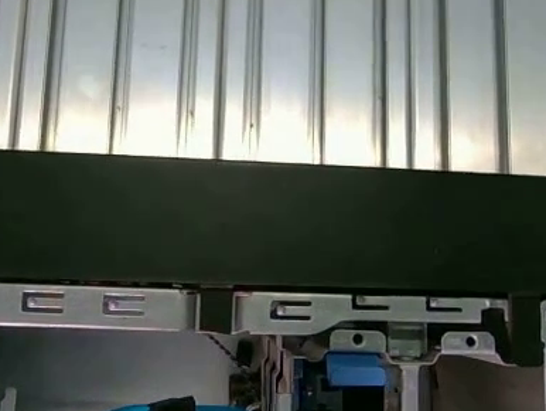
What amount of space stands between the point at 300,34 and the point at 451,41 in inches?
3.90

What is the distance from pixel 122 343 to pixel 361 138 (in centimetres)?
18.8

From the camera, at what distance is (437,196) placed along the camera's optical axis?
163 millimetres

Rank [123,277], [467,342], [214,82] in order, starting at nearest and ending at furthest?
[123,277], [467,342], [214,82]

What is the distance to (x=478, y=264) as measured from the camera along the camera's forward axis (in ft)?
0.527

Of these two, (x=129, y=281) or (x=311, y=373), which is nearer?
(x=129, y=281)

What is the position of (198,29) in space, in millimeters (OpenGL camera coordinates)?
(-46, 109, -352)

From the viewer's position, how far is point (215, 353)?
31.6 cm

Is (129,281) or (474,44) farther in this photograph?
(474,44)

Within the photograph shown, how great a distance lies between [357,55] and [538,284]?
230 mm

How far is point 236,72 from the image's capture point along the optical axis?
0.350 metres

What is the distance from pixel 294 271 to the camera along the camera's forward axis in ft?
0.510

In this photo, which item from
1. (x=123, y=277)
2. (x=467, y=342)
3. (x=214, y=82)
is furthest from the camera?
(x=214, y=82)

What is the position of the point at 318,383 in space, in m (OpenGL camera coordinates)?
(0.014, -0.055, -0.171)

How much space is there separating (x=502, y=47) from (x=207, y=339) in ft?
0.870

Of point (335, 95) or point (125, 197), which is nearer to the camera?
point (125, 197)

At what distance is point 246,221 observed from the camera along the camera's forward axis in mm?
156

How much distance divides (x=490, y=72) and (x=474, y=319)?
248 millimetres

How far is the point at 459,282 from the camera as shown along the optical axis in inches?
6.28

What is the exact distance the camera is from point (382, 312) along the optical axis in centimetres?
16.1

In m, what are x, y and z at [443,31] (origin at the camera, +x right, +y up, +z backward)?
(0.111, 0.112, -0.366)

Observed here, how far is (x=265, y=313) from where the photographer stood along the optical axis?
6.21 inches

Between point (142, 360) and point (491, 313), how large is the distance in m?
0.209
